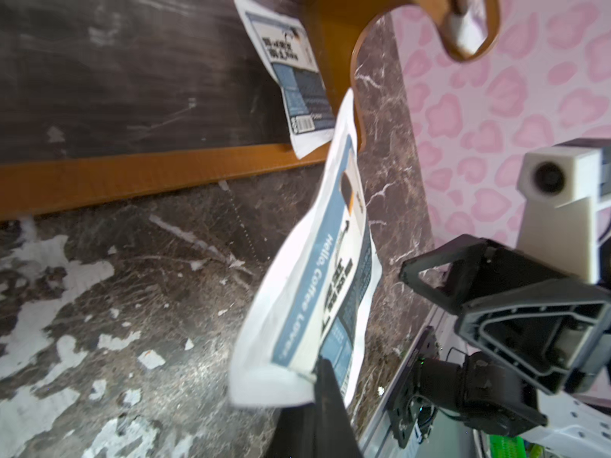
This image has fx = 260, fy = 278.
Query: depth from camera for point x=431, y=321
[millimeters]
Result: Looks like 496 mm.
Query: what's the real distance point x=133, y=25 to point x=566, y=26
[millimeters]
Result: Roughly 655 mm in a straight line.
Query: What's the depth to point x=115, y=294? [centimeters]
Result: It's about 14.9 cm away.
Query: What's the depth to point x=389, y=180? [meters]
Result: Looks like 0.423 m.
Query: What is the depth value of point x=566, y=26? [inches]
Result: Its depth is about 16.9 in.
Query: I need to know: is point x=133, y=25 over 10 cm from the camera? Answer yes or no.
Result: yes
